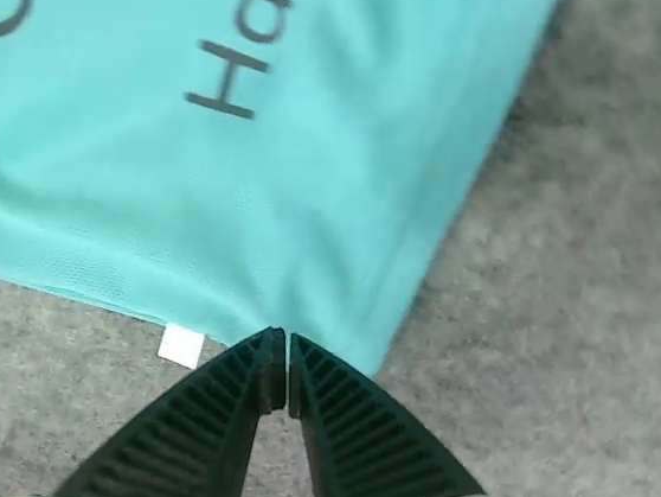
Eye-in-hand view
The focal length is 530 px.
1. Which one is farther, camera-wise: pixel <352, 471> or pixel <377, 93>?
Pixel <377, 93>.
2. How far from the camera would you say pixel <595, 393> is (inches)?
Around 7.9 inches.
3. Check whether the distance from the camera to pixel <0, 26> exceeds 8 inches.
No.
4. What is the distance between the camera and pixel <188, 268> (inches)?
Around 6.8 inches.
5. dist pixel <521, 480> to pixel <287, 465> (inches)?
Around 3.9 inches.
6. What depth does the camera see pixel <287, 465> at (inches)?
Around 9.1 inches.
